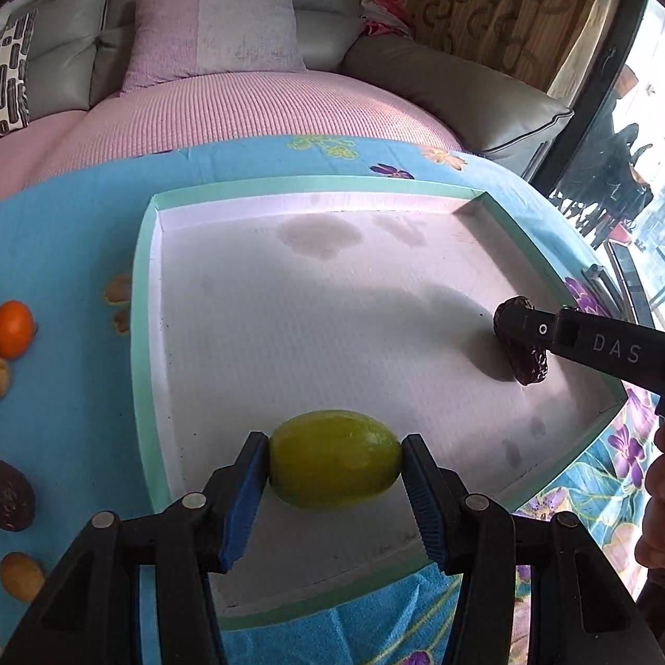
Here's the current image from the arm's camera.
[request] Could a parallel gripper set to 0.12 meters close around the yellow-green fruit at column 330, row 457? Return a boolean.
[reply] True
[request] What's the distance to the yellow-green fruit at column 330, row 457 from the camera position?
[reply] It's roughly 0.102 meters from the lens.
